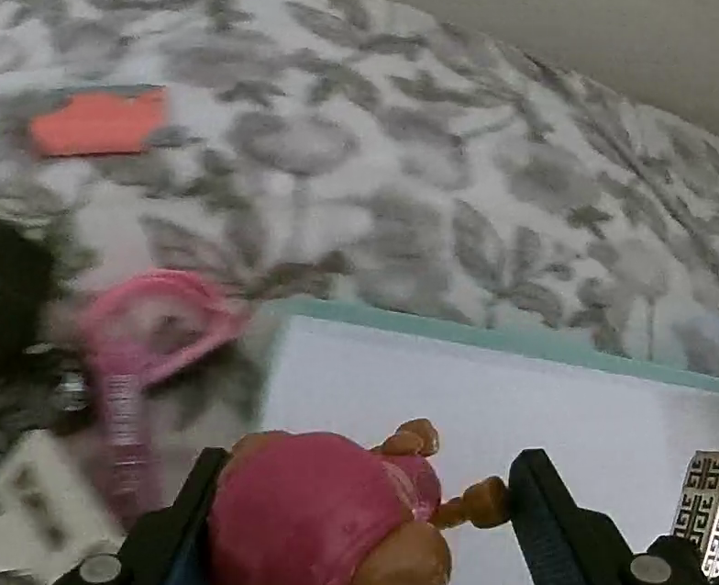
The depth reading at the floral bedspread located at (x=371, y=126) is 31.6cm.
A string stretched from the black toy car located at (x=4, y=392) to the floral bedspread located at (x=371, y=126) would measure 23.6cm.
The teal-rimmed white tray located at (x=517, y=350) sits 25.3cm from the camera.
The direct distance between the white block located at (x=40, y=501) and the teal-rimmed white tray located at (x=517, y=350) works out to 21.3cm.
